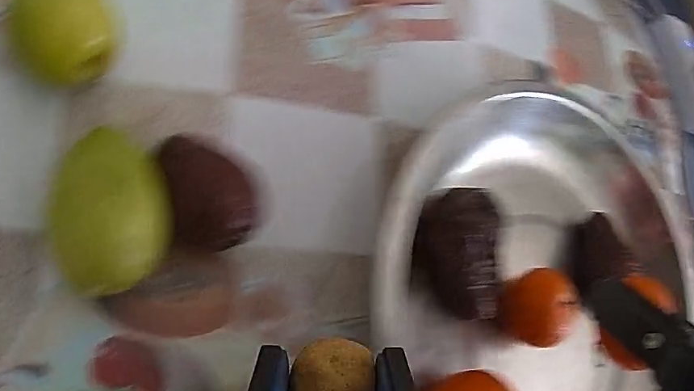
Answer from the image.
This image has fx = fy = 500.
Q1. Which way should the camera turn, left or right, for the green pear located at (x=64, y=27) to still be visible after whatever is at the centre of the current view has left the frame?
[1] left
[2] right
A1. [1] left

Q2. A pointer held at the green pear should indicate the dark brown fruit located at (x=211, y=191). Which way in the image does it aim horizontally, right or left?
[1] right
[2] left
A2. [1] right

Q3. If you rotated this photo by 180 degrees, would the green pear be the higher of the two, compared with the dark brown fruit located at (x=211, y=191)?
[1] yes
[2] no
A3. [2] no

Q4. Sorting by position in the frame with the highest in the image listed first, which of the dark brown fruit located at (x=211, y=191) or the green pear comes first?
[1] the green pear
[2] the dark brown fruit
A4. [1] the green pear

